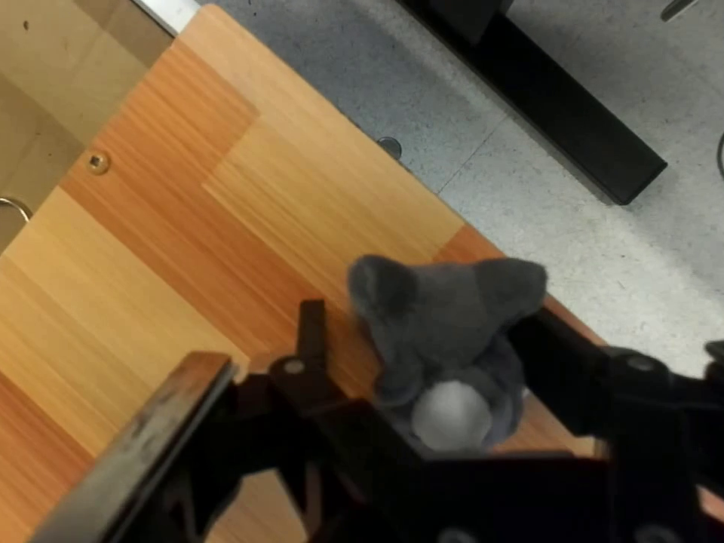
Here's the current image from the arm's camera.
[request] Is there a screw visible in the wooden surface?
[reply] Yes, there is a screw near the upper left edge of the wood.
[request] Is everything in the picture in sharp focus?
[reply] No, the soft toy and the gripper parts near the camera look blurry.
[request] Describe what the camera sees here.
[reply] A gray plush toy with a white patch is held by or sits between dark gripper parts above a striped wooden surface. Beyond the wood is a pale speckled floor with a black bar-like object, and a tan area shows in the upper left corner.
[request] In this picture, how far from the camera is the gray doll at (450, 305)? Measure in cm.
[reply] 15.0 cm
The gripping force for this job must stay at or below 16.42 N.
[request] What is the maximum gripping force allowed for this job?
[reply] 16.42 N
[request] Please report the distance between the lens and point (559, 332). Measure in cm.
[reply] 14.2 cm
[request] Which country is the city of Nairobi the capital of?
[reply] Nairobi is the capital of Kenya.
